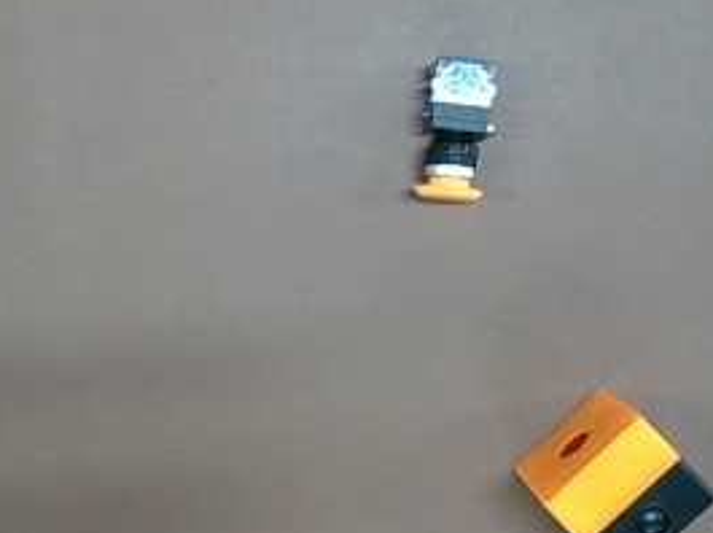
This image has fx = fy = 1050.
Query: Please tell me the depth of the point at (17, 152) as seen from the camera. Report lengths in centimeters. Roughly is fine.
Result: 60 centimetres
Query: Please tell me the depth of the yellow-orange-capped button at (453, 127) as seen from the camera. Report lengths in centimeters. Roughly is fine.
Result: 59 centimetres
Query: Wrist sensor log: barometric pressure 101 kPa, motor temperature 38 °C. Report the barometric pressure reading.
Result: The barometric pressure is 101 kPa.
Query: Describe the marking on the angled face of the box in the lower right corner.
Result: a dark red, pointed oval
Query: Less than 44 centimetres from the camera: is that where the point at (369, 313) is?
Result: No
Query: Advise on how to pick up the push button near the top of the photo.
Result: Grip it gently by the sides of its dark body, and avoid pressing the cap.
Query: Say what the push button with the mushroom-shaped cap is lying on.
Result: a plain grey-brown surface
